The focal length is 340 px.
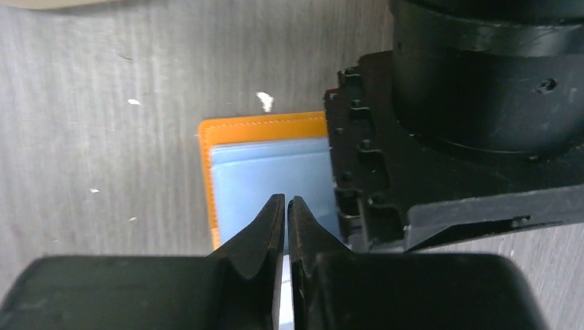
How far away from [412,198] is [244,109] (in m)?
0.106

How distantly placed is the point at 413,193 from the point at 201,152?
11.5 cm

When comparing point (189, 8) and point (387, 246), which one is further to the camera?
point (189, 8)

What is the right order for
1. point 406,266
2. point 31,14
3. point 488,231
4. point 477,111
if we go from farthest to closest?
point 31,14 > point 488,231 > point 477,111 > point 406,266

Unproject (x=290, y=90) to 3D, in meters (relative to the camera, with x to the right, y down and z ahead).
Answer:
(-0.001, -0.038, 0.171)

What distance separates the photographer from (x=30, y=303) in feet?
0.102

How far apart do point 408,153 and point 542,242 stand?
212mm

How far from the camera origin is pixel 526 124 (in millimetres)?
77

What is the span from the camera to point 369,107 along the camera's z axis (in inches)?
4.41

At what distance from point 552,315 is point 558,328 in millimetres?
17

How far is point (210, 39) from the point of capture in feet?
0.514

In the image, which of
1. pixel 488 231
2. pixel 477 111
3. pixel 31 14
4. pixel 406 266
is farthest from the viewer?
pixel 31 14

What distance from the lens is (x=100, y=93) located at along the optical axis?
0.154 metres

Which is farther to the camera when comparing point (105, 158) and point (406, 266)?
point (105, 158)

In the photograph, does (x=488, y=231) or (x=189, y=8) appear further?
(x=189, y=8)

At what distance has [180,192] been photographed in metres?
0.175

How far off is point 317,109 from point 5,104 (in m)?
0.144

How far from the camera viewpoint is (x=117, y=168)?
0.165m

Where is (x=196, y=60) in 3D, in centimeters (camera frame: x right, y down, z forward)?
(-4.5, -4.9, 15.8)

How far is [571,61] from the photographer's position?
2.59 inches

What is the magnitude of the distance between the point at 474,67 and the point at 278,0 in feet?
0.367

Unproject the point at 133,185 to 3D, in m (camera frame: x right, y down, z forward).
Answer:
(-0.080, 0.010, 0.169)

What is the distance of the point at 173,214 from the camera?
0.178 meters
